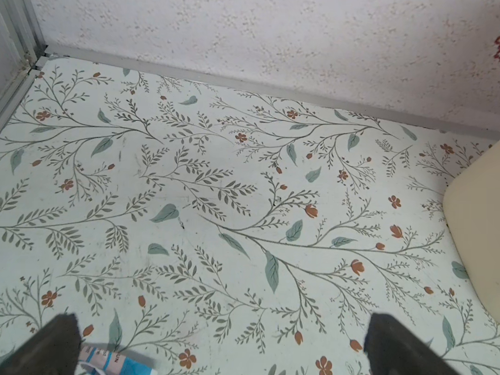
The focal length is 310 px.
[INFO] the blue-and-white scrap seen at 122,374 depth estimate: 26.0 cm
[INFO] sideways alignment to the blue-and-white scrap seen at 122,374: Left: 8.1 cm
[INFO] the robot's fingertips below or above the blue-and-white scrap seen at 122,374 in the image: Above
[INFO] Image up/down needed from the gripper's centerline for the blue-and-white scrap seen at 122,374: Down
